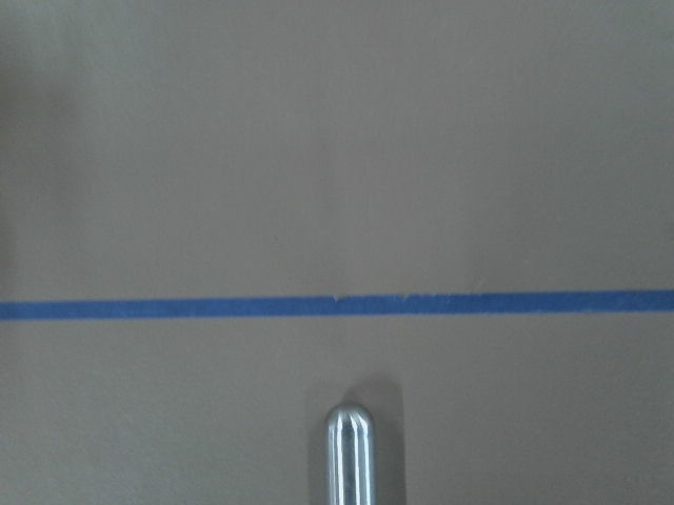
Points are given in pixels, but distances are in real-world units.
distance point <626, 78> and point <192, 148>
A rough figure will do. 21 cm
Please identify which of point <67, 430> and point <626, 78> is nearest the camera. point <626, 78>
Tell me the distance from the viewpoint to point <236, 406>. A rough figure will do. 25 cm
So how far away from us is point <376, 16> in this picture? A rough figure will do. 23 cm
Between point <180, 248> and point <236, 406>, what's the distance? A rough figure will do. 9 cm
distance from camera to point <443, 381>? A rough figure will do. 24 cm
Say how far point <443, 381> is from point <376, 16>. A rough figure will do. 18 cm
